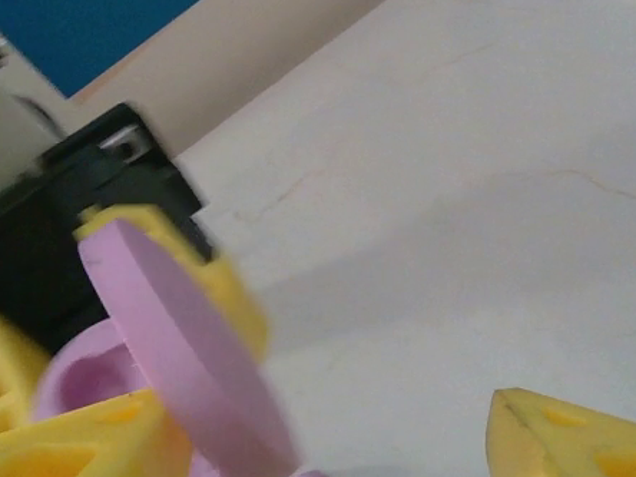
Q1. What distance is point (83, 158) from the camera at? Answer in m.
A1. Estimated at 0.165 m.

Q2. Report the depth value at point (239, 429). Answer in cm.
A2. The camera is 8.0 cm from point (239, 429).

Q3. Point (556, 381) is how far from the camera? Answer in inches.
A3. Depth: 15.3 in.

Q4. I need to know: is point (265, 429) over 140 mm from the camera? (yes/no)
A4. No.

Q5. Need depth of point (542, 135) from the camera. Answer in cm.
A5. Roughly 51.2 cm.

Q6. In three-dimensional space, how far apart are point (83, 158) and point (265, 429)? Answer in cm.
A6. Roughly 11.2 cm in a straight line.

